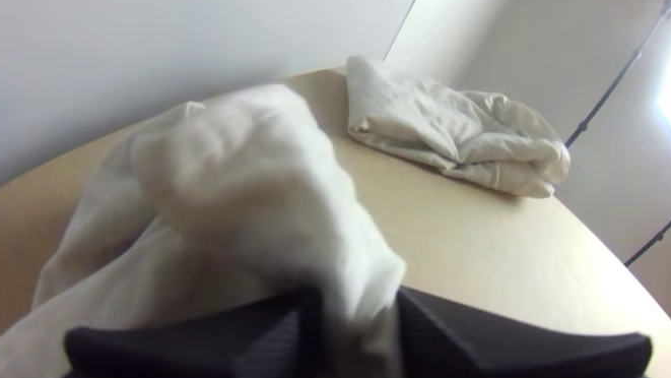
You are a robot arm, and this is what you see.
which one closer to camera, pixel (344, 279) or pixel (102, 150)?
Pixel (344, 279).
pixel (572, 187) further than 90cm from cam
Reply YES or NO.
YES.
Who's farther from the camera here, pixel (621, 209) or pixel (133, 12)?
Pixel (621, 209).
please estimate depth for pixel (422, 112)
Approx. 37.4cm.
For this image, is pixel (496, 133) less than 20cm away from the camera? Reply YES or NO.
NO.
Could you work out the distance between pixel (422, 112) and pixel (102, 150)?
Approx. 31.9cm.
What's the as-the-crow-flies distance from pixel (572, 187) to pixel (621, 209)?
Approx. 29.5cm.
